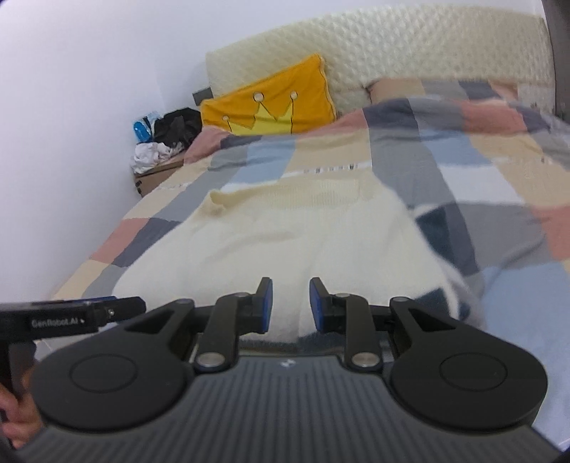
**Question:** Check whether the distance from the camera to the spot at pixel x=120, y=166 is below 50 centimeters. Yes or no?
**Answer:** No.

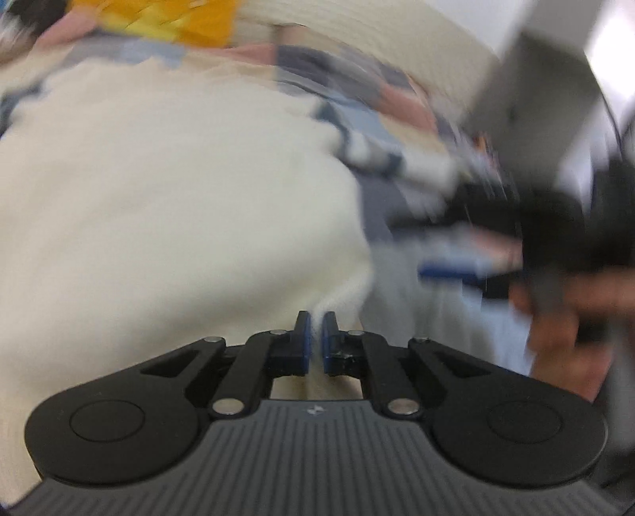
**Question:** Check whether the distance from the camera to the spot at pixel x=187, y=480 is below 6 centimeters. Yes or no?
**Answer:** Yes.

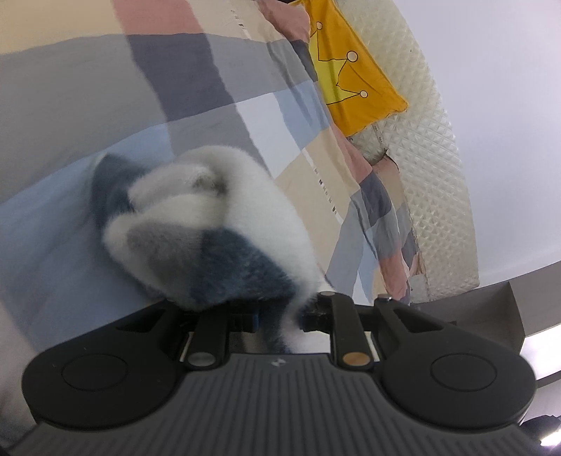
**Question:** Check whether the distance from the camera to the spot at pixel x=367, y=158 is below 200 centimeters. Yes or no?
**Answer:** Yes.

